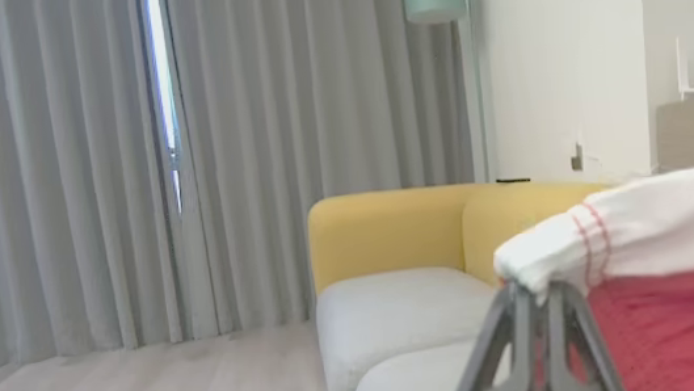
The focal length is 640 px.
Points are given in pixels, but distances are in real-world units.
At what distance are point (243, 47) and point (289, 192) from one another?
72.5 centimetres

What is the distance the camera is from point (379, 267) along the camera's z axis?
8.606ft

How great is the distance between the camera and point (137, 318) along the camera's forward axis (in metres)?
3.397

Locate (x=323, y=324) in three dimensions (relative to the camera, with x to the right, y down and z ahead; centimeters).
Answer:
(-7.1, 41.3, 212.2)

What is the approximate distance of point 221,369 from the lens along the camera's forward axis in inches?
108.37

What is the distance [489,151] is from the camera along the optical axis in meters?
3.174

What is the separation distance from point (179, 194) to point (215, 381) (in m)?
1.099

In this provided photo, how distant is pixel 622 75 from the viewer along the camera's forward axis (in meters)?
1.790

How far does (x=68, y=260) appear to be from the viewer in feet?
11.147

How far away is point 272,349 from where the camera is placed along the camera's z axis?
9.746 feet

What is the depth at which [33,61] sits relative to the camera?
11.082 ft

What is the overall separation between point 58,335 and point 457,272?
199.7 cm

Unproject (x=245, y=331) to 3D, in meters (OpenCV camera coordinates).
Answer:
(-0.477, 0.673, 3.364)

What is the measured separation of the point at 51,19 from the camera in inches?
132.62

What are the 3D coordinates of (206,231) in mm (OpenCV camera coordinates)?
(-651, 185, 3419)

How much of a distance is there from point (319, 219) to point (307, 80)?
1.022 meters

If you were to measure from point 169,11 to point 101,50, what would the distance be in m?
0.350

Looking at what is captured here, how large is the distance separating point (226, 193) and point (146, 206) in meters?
0.356
